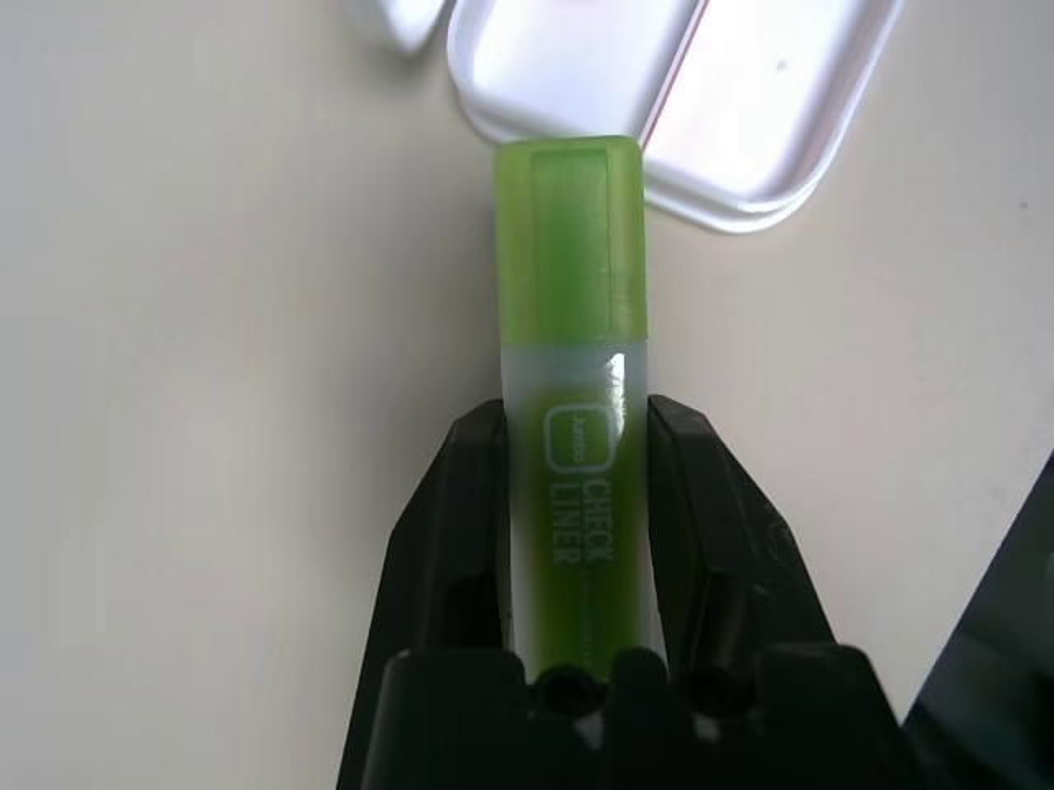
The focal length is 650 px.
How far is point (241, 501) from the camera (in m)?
0.155
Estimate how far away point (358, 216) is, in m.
0.152
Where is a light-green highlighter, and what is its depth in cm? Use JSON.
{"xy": [568, 196], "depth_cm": 10.8}
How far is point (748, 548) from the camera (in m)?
0.082
